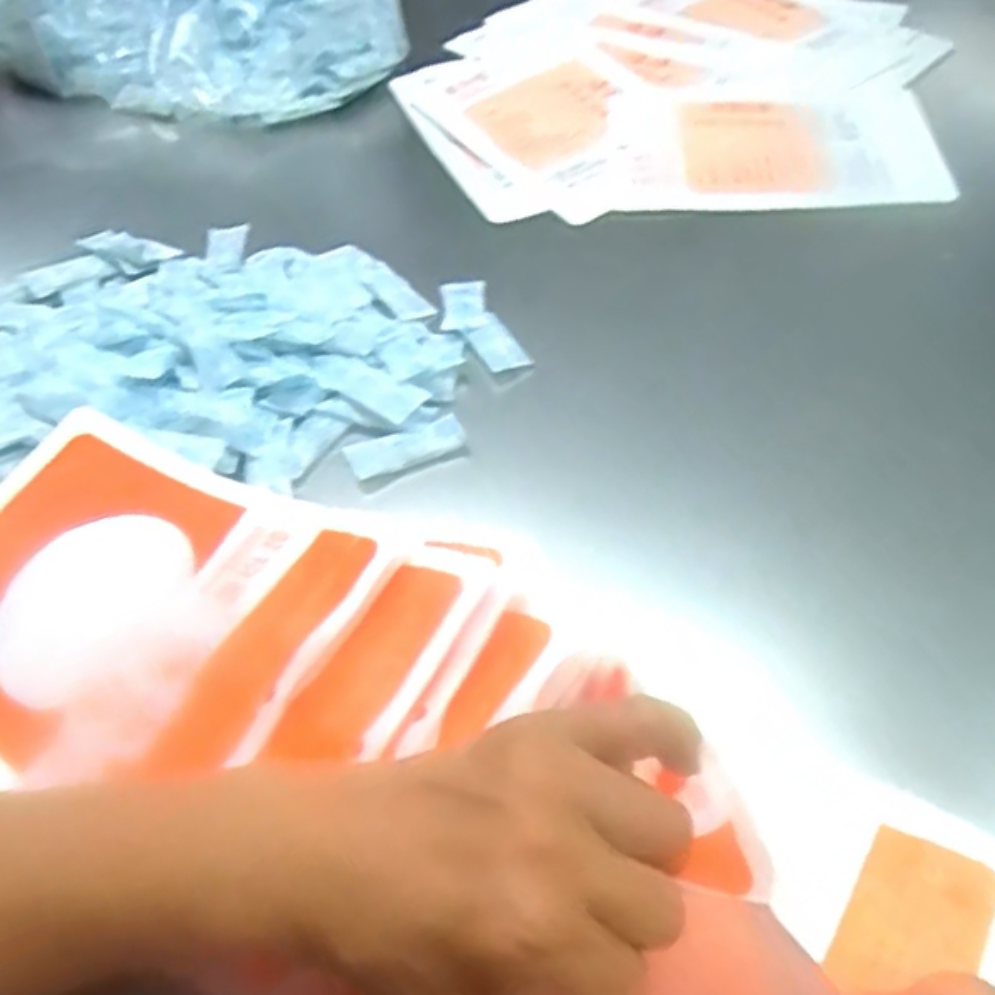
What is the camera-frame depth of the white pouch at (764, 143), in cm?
75.1
